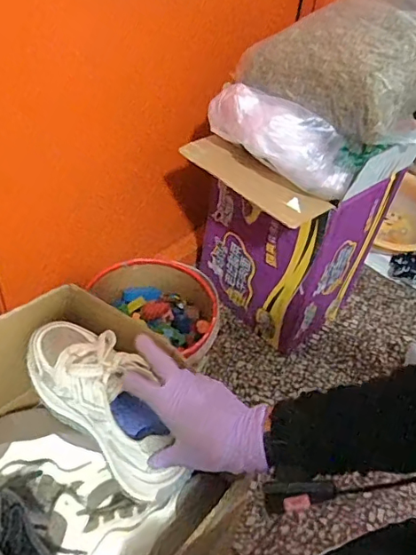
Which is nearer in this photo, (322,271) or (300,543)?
(300,543)

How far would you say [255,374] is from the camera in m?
1.013

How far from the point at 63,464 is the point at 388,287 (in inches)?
34.26

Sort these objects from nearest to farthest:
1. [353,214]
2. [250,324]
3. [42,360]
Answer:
[42,360] < [353,214] < [250,324]

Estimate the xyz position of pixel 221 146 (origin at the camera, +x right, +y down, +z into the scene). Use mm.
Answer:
(23, -218, 845)

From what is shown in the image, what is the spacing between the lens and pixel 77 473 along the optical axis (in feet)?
2.141

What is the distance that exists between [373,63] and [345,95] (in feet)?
0.174

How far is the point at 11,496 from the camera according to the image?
1.800 ft

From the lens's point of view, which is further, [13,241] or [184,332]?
[13,241]

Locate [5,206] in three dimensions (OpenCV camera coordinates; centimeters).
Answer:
(-44.8, -16.0, 117.5)

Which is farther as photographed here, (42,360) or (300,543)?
(300,543)

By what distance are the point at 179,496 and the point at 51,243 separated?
0.754 m

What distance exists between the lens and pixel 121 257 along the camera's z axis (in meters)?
1.232

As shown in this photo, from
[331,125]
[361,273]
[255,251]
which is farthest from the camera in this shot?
[361,273]

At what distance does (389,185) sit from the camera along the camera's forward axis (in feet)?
2.882

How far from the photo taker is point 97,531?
0.581m

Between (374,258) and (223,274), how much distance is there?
0.427 m

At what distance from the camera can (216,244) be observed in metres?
1.055

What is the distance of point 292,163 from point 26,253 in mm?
740

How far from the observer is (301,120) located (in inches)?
28.55

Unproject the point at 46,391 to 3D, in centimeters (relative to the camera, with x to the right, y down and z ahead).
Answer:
(-19.5, 13.7, 64.7)

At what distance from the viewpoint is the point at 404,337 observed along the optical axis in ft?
3.644

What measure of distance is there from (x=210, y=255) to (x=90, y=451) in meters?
0.528
